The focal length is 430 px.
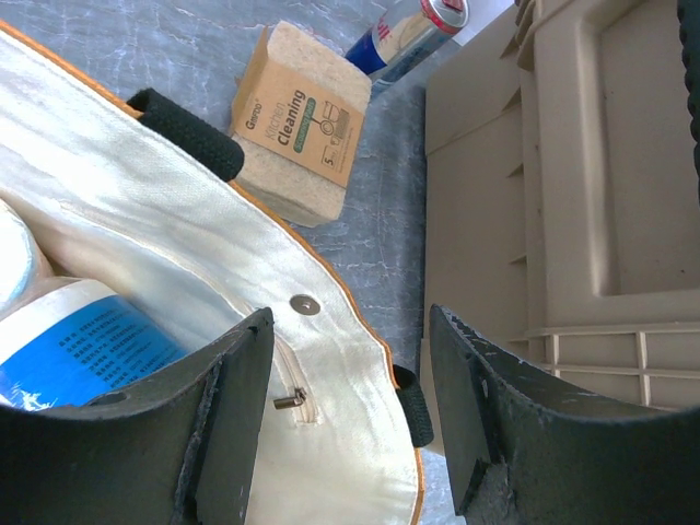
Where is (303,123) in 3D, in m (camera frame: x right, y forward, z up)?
(-0.043, 0.344, 0.113)

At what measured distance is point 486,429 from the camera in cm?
8.6

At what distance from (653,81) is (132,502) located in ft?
0.943

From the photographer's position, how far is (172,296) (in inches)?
9.03

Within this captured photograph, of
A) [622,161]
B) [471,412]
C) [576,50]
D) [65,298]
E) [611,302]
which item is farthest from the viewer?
[576,50]

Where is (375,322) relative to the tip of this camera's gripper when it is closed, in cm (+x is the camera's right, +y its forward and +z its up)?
(2.1, 26.7, -3.7)

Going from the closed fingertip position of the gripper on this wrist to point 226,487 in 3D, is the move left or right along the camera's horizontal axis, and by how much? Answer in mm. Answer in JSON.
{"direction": "left", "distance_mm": 27}

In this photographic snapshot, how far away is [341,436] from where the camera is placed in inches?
8.97

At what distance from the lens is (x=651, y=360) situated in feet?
0.631

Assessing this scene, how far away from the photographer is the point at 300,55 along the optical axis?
0.354 m

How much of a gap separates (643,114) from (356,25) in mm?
330

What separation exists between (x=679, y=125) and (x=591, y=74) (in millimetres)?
63

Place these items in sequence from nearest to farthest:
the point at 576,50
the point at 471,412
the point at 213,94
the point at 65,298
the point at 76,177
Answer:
1. the point at 471,412
2. the point at 76,177
3. the point at 65,298
4. the point at 576,50
5. the point at 213,94

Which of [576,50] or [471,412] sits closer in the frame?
[471,412]

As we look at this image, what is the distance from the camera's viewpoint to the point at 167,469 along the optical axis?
65mm

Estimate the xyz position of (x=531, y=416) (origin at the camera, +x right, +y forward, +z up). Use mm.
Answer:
(26, 64, -23)

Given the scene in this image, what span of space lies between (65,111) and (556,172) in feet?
0.800

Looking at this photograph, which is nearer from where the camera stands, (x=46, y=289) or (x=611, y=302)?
(x=46, y=289)

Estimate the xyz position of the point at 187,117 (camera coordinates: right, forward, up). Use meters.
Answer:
(-0.048, 0.121, 0.041)

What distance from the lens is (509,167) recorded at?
14.14 inches

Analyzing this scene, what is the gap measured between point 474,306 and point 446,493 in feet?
0.678

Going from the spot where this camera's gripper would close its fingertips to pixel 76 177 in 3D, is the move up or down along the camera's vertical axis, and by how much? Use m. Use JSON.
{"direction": "up", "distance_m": 0.046}

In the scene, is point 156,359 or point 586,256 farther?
point 586,256

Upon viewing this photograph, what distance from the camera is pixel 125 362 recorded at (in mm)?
188

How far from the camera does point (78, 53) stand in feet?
1.016

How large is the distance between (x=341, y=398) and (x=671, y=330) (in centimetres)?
15.6

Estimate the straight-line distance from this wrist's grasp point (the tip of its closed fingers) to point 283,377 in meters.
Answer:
0.103
